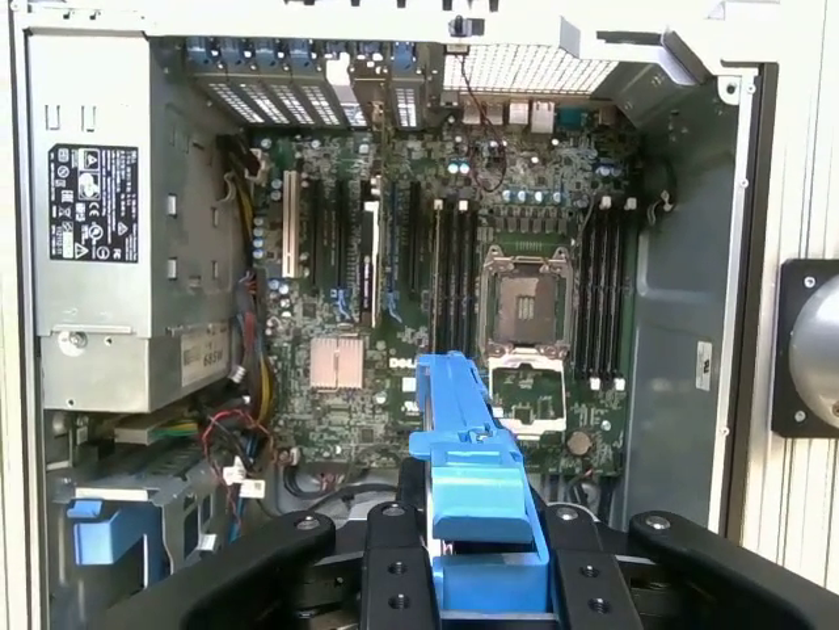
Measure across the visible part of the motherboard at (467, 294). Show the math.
Actual size ≈ 31.4 cm
Edges: (265, 294), (632, 294)
Size in the image = 632 - 265 = 367 px
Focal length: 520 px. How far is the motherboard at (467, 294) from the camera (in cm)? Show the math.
Distance = focal length × actual size / size in the image = 520 × 31.4 / 367 = 44.5 cm
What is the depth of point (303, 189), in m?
0.436
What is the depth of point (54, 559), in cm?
32.1
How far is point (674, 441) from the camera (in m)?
0.369
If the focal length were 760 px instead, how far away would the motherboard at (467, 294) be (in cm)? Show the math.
Distance = focal length × actual size / size in the image = 760 × 31.4 / 367 = 65.0 cm
